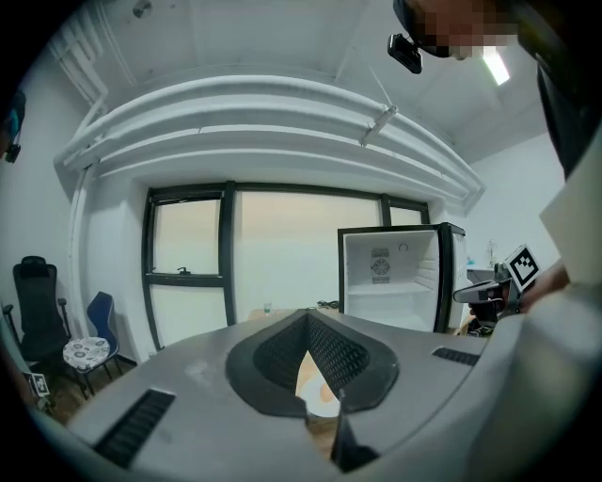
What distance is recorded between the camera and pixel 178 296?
1.004m

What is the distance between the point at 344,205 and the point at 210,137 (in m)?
1.364

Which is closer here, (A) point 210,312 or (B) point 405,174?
(A) point 210,312

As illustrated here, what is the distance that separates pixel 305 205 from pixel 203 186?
98.3 centimetres

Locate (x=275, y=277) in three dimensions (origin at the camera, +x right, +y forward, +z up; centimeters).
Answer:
(-25.0, 123.9, -33.1)

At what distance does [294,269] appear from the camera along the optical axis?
50.38 inches

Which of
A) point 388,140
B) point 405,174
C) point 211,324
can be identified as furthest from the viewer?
point 405,174

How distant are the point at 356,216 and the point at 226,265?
1.352 meters

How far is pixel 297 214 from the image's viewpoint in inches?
52.53

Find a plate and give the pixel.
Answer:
(317, 393)

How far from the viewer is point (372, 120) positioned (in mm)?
755

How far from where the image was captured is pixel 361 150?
108.7 centimetres

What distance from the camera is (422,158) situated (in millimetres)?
1034

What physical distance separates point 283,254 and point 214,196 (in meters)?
0.826

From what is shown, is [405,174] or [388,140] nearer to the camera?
[388,140]

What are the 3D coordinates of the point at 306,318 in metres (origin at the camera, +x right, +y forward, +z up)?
(0.002, 0.101, -0.060)

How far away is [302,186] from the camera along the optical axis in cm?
132.5

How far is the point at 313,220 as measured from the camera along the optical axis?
135.8 cm
